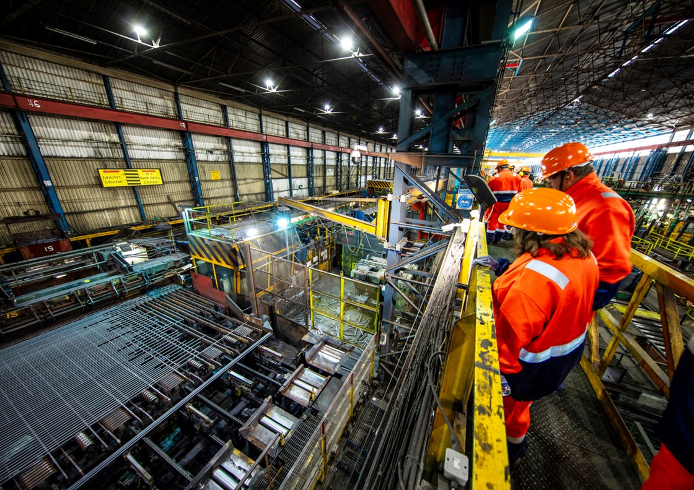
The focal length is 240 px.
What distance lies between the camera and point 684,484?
1.06 metres

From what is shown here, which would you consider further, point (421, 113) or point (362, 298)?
point (421, 113)

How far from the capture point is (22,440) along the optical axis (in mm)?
3215

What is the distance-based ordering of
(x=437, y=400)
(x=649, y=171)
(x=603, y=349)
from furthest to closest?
(x=649, y=171) → (x=603, y=349) → (x=437, y=400)

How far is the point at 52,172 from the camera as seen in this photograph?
28.9 feet

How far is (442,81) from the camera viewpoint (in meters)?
3.92

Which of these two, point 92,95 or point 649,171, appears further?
point 649,171

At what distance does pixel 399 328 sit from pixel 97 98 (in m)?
14.3

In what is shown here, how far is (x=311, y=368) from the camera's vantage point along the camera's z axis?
4.89m

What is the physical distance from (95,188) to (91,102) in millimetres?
3334

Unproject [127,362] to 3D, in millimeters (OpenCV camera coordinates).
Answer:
(-4214, 2259, 4547)

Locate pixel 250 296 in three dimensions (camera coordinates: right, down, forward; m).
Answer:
(-2.74, 1.46, 6.73)

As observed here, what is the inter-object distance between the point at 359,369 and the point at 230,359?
8.96 ft

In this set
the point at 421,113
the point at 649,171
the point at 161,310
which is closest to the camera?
the point at 161,310

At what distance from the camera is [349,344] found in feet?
18.3

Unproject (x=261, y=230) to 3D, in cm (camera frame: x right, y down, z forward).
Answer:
(-291, -50, 808)

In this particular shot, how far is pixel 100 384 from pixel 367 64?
13.0 metres

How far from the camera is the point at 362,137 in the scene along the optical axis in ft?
98.7

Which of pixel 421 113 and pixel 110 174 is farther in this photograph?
pixel 421 113

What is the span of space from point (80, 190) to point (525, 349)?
576 inches

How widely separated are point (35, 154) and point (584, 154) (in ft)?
48.7

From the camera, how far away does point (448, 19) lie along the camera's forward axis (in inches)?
147

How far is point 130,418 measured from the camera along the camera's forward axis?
141 inches
